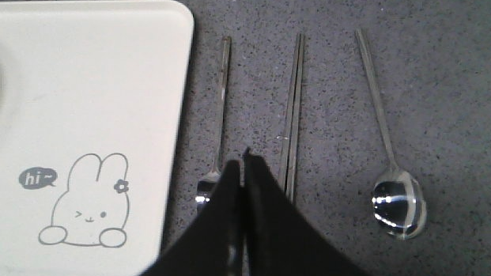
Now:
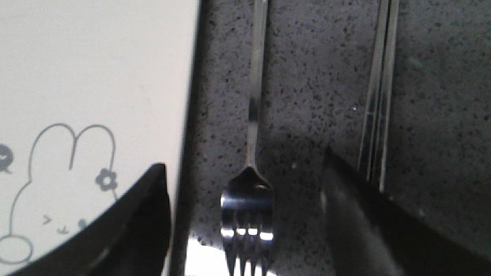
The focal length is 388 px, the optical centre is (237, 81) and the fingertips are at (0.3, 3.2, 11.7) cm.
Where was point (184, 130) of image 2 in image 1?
[174, 152]
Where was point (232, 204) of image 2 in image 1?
[203, 197]
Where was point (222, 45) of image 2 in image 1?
[199, 104]
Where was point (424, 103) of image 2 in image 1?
[318, 133]
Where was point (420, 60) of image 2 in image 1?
[314, 110]
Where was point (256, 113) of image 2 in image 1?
[218, 142]
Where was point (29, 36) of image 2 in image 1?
[72, 101]
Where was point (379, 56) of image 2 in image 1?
[290, 108]
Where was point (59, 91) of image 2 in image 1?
[91, 134]
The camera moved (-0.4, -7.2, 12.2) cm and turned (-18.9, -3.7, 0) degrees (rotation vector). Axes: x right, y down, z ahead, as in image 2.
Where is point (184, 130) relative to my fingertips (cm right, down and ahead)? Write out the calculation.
Same point in image 1: (174, 152)
Lens distortion: small
Corrected for the turn = (174, 152) rotated by (18.9, 3.7, 0) degrees = (200, 23)
Shift in y = 23 - 130 = -107 px
Pixels from centre = 23 - 81 = -58 px
Depth = (focal length * move down - pixels from centre * move ahead) / shift = (388 * (-7.2) - (-58) * 12.2) / (-107) = (-2793.6 - (-707.6)) / (-107) = -2086 / (-107) = 19.5 cm
Right of the camera = (x - centre x) * depth / focal length = (184 - 237) * 19.5 / 388 = -2.7 cm
Down from the camera = (y - centre y) * depth / focal length = (130 - 81) * 19.5 / 388 = 2.5 cm
Offset = (right, down, depth) - fingertips = (-2.7, 2.5, 19.5) - (0.3, 3.2, 11.7) = (-3.0, -0.7, 7.8) cm
Between the fingers? no
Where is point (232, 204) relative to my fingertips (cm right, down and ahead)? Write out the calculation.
Same point in image 1: (203, 197)
Lens distortion: small
Corrected for the turn = (203, 197) rotated by (18.9, 3.7, 0) degrees = (229, 66)
Shift in y = 66 - 204 = -138 px
Pixels from centre = 66 - 81 = -15 px
Depth = (focal length * move down - pixels from centre * move ahead) / shift = (388 * (-7.2) - (-15) * 12.2) / (-138) = (-2793.6 - (-183)) / (-138) = -2610.6 / (-138) = 18.9 cm
Right of the camera = (x - centre x) * depth / focal length = (232 - 237) * 18.9 / 388 = -0.2 cm
Down from the camera = (y - centre y) * depth / focal length = (204 - 81) * 18.9 / 388 = 6.0 cm
Offset = (right, down, depth) - fingertips = (-0.2, 6.0, 18.9) - (0.3, 3.2, 11.7) = (-0.5, 2.8, 7.2) cm
Between the fingers? no
